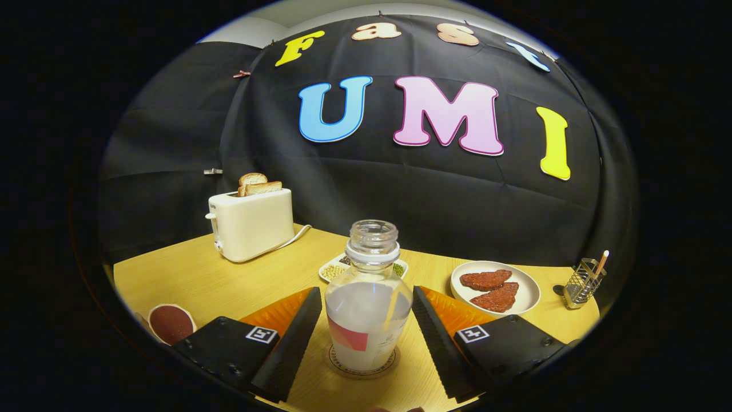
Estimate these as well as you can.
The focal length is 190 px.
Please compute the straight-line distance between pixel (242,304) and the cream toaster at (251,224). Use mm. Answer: Around 207 millimeters.
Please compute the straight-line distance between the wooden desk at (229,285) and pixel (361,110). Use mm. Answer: Around 671 millimeters.
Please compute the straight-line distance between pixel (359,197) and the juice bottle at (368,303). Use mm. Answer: Around 522 millimeters.
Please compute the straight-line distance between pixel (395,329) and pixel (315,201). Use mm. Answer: Around 623 millimeters.
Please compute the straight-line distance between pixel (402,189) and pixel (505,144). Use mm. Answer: Around 372 millimeters.
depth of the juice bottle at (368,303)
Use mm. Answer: Around 105 millimeters.
